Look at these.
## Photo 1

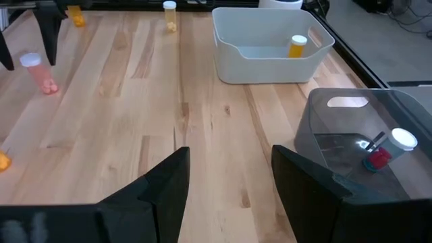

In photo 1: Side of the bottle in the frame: left.
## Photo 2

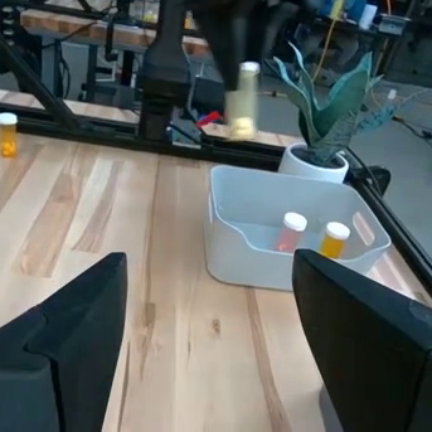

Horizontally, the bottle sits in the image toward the right.
